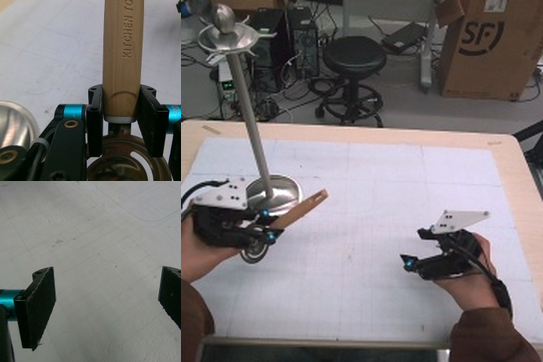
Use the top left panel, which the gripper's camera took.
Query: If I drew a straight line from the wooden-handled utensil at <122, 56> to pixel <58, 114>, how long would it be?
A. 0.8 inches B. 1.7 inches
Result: B
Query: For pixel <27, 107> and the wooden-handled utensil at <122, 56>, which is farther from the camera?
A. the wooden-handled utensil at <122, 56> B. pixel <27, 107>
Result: B
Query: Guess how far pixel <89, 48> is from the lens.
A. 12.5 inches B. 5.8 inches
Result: A
